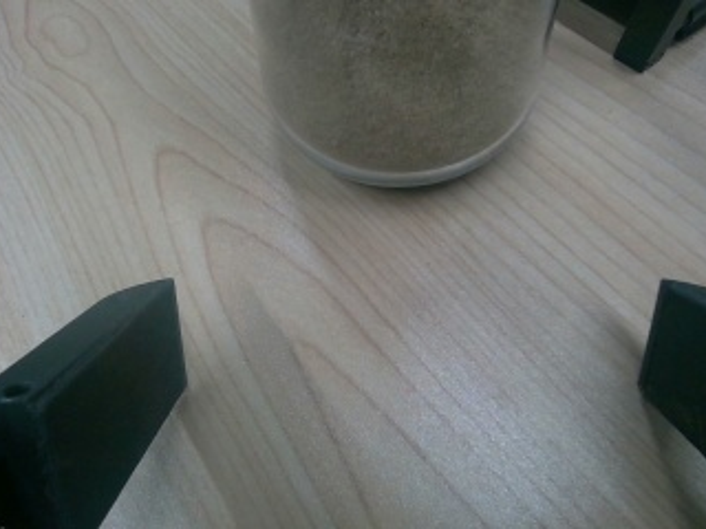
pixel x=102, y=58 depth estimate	18 centimeters
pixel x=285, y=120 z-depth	13 centimeters
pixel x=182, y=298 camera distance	13 centimeters
